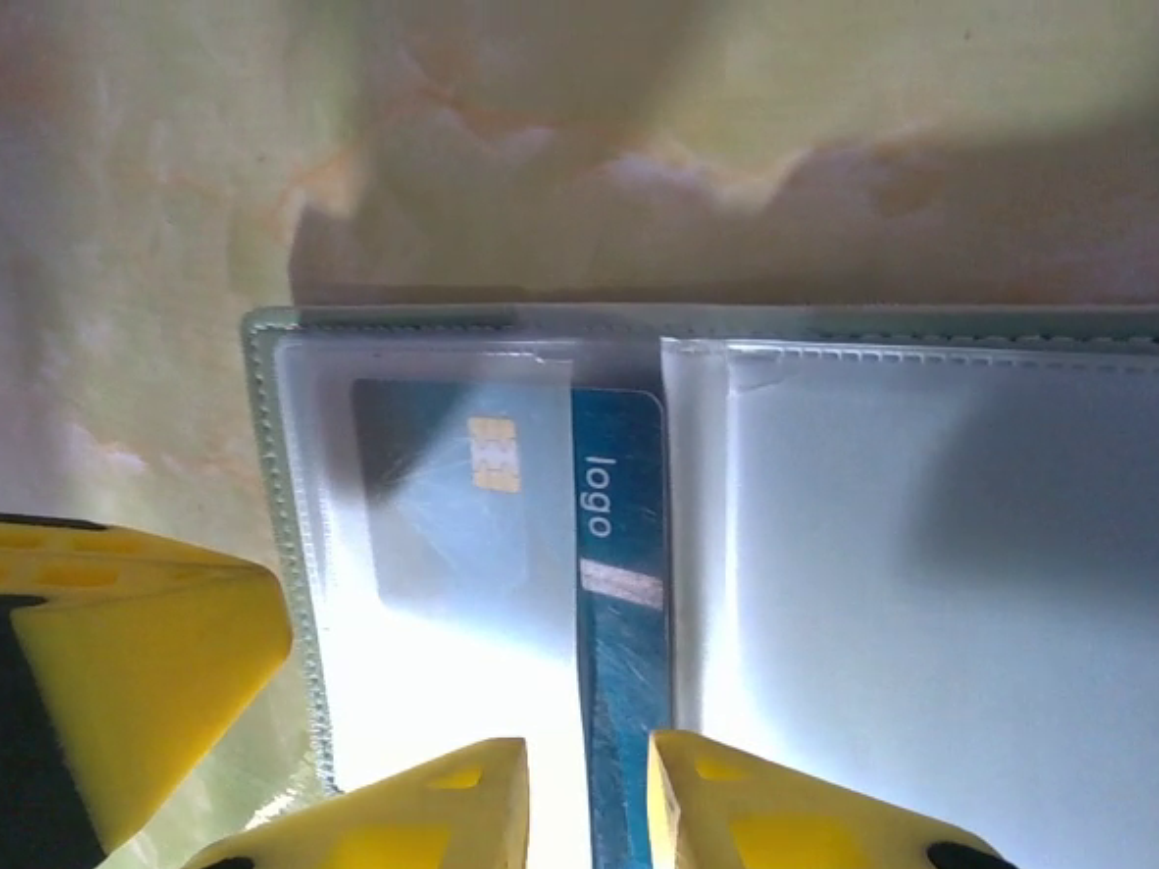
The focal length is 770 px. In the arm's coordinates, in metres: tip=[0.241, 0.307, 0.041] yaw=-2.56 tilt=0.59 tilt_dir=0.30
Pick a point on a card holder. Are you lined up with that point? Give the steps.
Card holder: at (922, 589)
Spot straight below the gripper: (659, 697)
Offset right in the picture: about 0.032 m
Offset up in the picture: about 0.023 m
Picture right, in the arm's axes = (cos(yaw), sin(yaw)) = (cos(-2.56), sin(-2.56)) = (-0.836, -0.549)
Picture up, in the arm's axes = (-sin(yaw), cos(yaw)) = (0.549, -0.836)
Move = offset right * picture right + offset up * picture up = 0.032 * (-0.836, -0.549) + 0.023 * (0.549, -0.836) = (-0.014, -0.037) m
Target = tip + move = (0.241, 0.307) + (-0.014, -0.037) = (0.227, 0.270) m
Length of the move = sqrt((-0.014)^2 + (-0.037)^2) = 0.040 m
Lined up (within 0.02 m)? 0.040 >= 0.02, so no
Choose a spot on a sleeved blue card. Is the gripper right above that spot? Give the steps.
Sleeved blue card: at (618, 550)
Spot straight below the gripper: (659, 697)
Offset right in the picture: about -0.007 m
Offset up in the picture: about 0.021 m
Picture right, in the arm's axes = (cos(yaw), sin(yaw)) = (cos(-2.56), sin(-2.56)) = (-0.836, -0.549)
Picture up, in the arm's axes = (-sin(yaw), cos(yaw)) = (0.549, -0.836)
Move = offset right * picture right + offset up * picture up = -0.007 * (-0.836, -0.549) + 0.021 * (0.549, -0.836) = (0.017, -0.014) m
Target = tip + move = (0.241, 0.307) + (0.017, -0.014) = (0.258, 0.293) m
Length of the move = sqrt(0.017^2 + (-0.014)^2) = 0.022 m
Lined up (within 0.02 m)? 0.022 >= 0.02, so no
